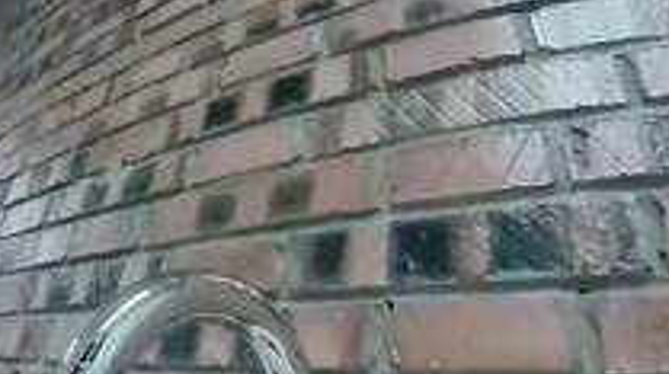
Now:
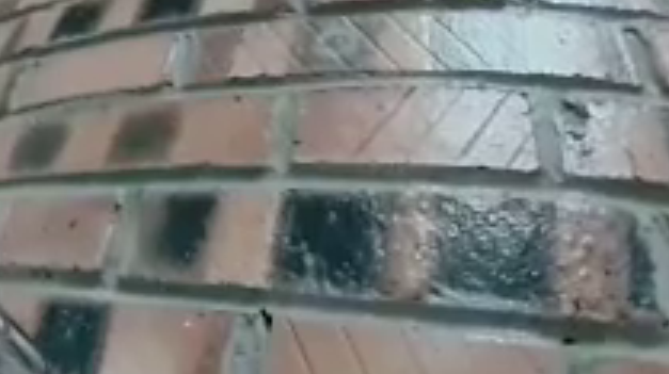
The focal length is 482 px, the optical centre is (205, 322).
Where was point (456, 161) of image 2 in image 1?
[499, 186]
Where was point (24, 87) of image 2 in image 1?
[192, 169]
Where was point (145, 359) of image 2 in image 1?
[316, 341]
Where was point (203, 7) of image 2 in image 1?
[313, 95]
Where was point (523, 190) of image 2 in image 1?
[544, 197]
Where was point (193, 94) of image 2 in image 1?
[319, 163]
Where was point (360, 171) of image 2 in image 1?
[437, 202]
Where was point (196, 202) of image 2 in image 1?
[334, 238]
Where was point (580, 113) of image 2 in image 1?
[582, 134]
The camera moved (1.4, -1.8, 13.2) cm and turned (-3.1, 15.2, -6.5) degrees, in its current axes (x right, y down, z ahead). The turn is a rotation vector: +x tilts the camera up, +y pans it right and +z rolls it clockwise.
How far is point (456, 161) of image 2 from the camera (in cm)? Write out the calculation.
Same point in image 1: (499, 186)
Lens distortion: too large to triangulate
Depth by eye: about 19.3 cm
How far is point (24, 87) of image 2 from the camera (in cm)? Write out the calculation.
Same point in image 1: (192, 169)
Lens distortion: too large to triangulate
Depth by eye: about 31.3 cm
